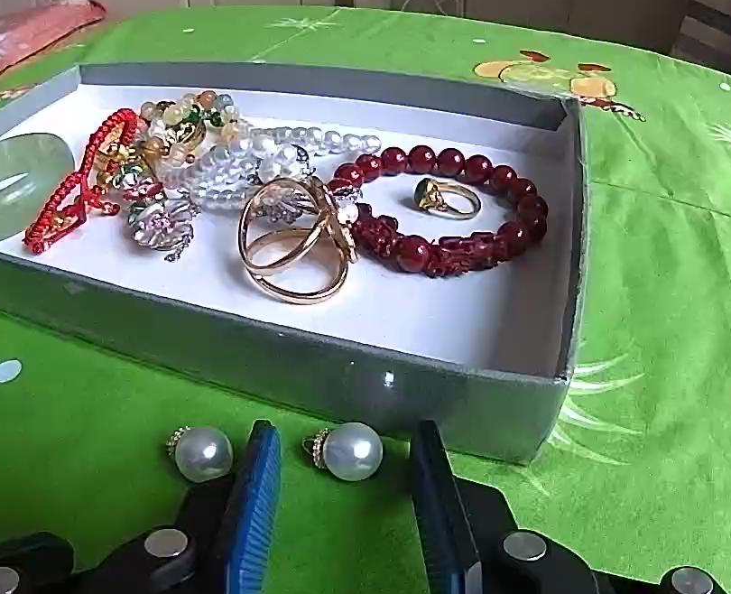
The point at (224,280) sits 177 mm from the camera.
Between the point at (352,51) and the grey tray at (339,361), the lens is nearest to the grey tray at (339,361).
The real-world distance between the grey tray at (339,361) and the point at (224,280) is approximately 73 mm.
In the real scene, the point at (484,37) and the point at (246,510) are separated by 441 mm, point to point.
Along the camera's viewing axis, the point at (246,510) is 87 mm out.
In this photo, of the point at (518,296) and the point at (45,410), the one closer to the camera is the point at (45,410).
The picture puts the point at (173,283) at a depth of 176 mm.
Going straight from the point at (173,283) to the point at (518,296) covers 110 mm.
